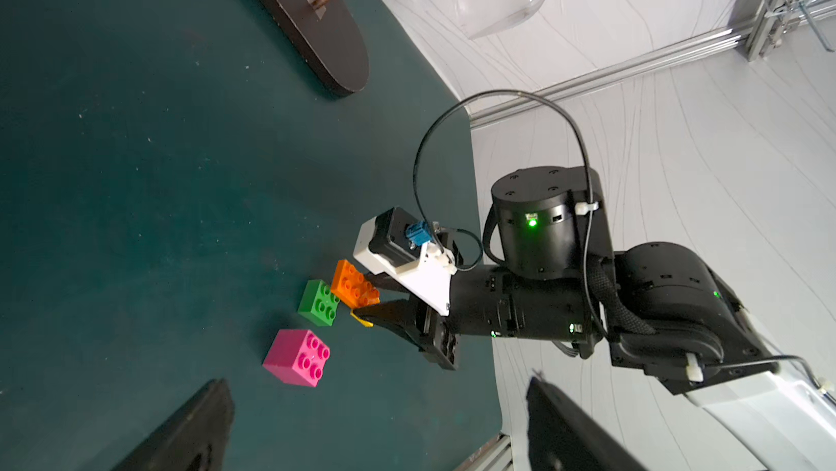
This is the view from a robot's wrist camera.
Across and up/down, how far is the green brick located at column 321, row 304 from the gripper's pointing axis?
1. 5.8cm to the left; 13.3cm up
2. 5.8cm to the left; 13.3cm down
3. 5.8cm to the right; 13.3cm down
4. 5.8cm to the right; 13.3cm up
2

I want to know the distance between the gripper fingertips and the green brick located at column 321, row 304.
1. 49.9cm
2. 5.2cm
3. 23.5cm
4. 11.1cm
3

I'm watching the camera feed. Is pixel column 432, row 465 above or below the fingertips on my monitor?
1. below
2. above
1

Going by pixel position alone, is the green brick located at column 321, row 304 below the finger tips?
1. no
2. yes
1

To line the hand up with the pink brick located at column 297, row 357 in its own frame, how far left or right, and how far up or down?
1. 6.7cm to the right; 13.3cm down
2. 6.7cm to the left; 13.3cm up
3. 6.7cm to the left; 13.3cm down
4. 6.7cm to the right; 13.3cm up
3

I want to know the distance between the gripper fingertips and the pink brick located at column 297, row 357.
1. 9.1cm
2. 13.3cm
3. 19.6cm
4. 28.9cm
3

